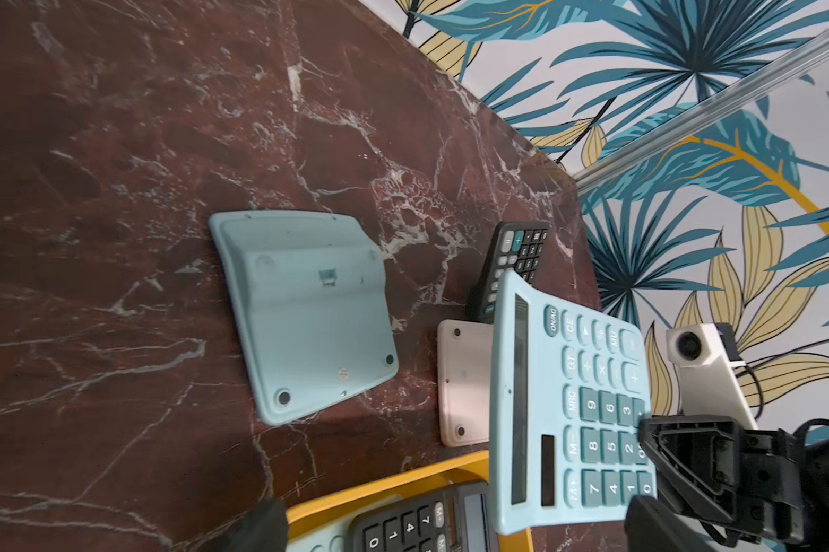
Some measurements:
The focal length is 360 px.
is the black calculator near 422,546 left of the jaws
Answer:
yes
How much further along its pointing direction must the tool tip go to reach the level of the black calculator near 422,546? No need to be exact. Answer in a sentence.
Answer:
In the pointing direction, the distance still to close between the jaws and the black calculator near 422,546 is 4 in.
